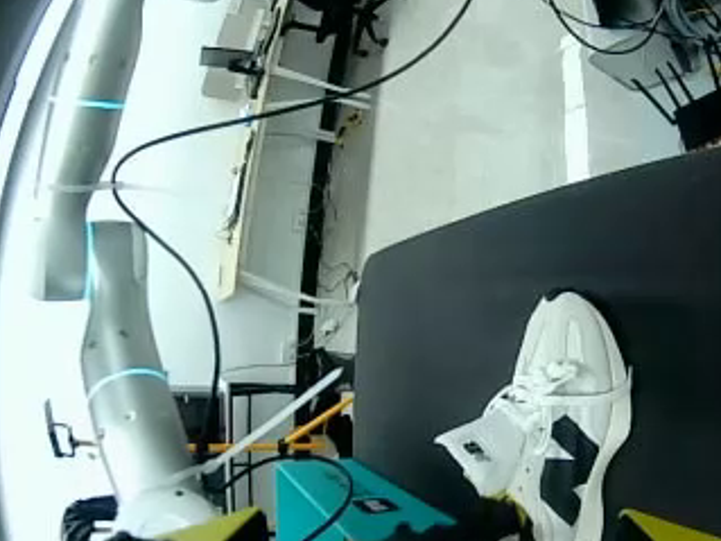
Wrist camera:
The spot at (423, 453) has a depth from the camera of 66 centimeters.
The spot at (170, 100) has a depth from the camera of 332 centimeters.
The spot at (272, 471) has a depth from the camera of 317 centimeters.
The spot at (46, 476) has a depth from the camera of 255 centimeters.
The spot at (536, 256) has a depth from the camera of 51 centimeters.
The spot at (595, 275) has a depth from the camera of 42 centimeters.
